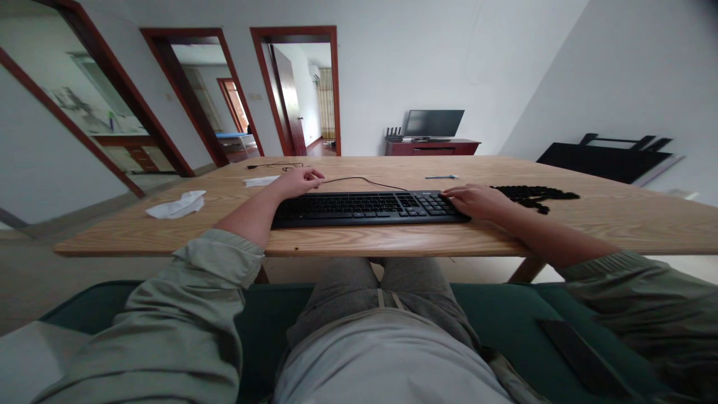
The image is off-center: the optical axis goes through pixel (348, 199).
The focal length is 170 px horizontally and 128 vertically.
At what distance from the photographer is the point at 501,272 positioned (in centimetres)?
94.9

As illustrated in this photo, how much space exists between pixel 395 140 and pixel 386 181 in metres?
2.09

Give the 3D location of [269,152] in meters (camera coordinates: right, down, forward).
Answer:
(-1.257, -0.992, 2.768)

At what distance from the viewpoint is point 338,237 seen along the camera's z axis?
1.020 feet

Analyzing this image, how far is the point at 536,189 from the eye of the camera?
19.03 inches

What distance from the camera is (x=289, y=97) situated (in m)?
2.51

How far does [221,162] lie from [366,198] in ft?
11.75

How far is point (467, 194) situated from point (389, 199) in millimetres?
154

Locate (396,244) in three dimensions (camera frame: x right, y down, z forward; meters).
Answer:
(0.083, 0.101, 0.294)

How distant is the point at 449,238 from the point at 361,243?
0.508ft

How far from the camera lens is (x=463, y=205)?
1.120ft

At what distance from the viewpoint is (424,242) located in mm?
298

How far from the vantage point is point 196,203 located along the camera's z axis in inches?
16.71

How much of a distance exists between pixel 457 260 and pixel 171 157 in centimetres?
337.8

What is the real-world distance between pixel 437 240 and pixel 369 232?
117 mm

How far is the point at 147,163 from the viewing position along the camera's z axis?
2.57 meters

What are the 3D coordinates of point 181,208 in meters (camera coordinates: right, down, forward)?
(-0.387, 0.027, 0.403)

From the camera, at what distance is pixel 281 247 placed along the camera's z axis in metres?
0.29
